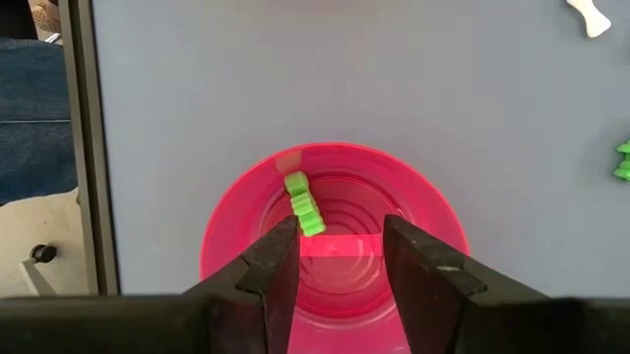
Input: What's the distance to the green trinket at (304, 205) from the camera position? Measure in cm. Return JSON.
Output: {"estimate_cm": 16.3}
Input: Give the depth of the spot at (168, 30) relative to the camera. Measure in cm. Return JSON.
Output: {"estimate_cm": 18.2}
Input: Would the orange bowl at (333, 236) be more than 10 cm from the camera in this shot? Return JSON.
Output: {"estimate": true}
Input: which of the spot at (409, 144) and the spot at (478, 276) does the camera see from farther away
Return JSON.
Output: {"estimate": "spot at (409, 144)"}
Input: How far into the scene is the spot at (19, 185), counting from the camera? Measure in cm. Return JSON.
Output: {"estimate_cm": 39.1}
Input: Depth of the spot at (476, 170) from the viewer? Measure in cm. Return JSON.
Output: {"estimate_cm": 16.9}
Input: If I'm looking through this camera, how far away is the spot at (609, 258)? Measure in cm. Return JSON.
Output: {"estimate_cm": 16.5}
